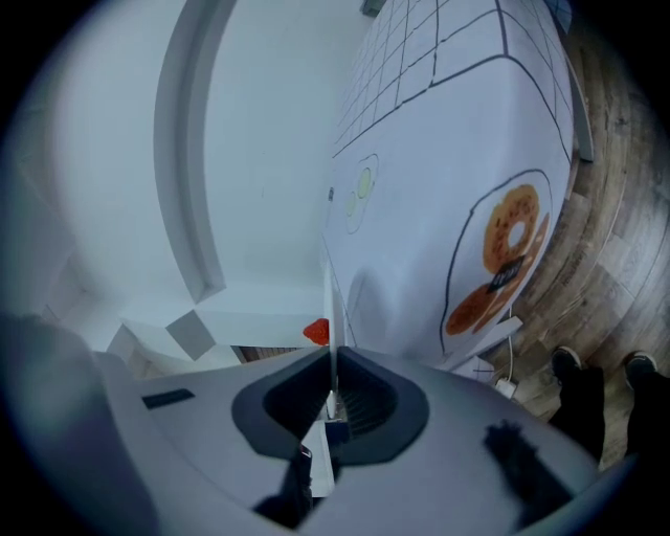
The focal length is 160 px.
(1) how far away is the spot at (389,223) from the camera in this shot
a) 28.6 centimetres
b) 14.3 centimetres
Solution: b)
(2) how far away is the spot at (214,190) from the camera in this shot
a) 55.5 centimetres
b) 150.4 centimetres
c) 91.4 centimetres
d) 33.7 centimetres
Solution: a)
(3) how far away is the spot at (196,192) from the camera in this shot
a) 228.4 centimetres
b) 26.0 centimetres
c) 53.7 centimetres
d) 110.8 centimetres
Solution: c)
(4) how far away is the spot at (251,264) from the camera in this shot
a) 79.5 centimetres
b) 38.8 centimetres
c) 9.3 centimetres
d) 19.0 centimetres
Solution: a)
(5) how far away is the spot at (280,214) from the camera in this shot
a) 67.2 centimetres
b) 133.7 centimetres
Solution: a)
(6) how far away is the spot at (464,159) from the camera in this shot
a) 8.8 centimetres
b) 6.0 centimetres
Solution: b)
